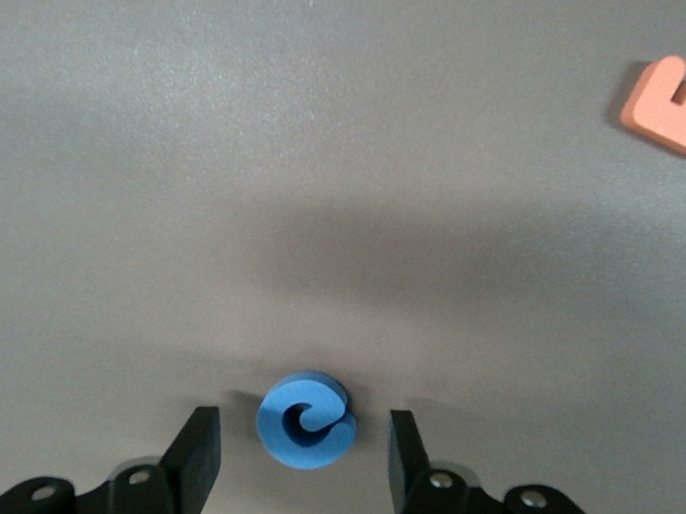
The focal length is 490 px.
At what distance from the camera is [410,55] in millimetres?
149

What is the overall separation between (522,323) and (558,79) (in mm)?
76

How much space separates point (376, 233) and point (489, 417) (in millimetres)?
74

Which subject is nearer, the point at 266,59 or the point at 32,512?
the point at 32,512

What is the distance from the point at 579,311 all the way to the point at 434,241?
5.2 cm

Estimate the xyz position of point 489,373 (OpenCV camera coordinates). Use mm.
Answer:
(49, 39, 165)

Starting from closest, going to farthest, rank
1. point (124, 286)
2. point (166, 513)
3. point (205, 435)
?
point (166, 513)
point (205, 435)
point (124, 286)

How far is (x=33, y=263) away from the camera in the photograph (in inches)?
6.49

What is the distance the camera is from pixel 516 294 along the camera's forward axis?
0.525 ft

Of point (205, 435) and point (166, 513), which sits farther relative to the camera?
point (205, 435)

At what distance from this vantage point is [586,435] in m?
0.17

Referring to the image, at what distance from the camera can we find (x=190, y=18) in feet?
0.49

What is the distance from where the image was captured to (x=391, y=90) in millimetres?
151

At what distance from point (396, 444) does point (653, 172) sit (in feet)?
0.37

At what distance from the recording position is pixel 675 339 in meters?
0.16

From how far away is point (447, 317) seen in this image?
16.2 cm

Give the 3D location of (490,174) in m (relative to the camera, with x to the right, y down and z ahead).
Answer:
(0.046, -0.025, 0.154)

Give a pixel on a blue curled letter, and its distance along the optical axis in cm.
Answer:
(303, 420), 16.2 cm
